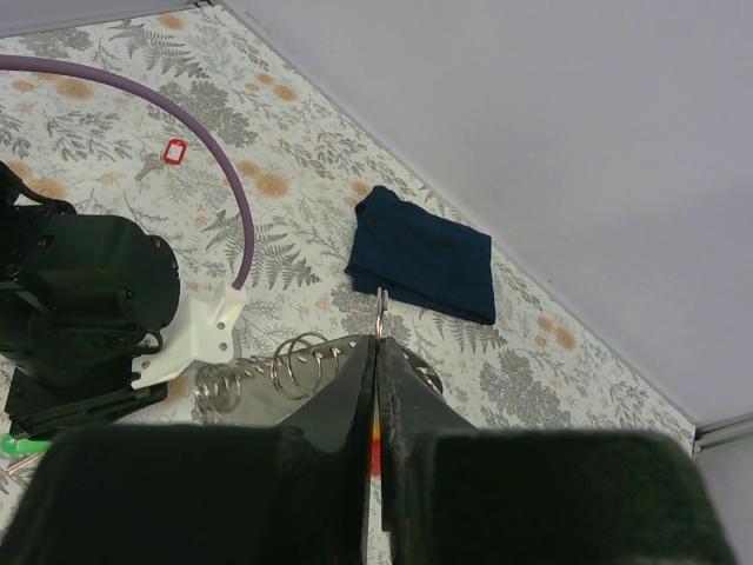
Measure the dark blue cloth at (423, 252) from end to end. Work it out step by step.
Actual size ≈ 21.2 cm
Endpoints: (355, 234), (490, 270)
Size in the image = √((490 - 355)² + (270 - 234)²) = 140 px
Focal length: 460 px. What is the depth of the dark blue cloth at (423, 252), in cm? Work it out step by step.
Distance = focal length · actual size / size in the image = 460 · 21.2 / 140 = 69.7 cm
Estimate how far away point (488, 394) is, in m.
0.61
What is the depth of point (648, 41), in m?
0.53
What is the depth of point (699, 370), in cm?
71.7
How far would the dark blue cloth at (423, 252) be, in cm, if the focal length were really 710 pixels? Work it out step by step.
Distance = focal length · actual size / size in the image = 710 · 21.2 / 140 = 107.5 cm
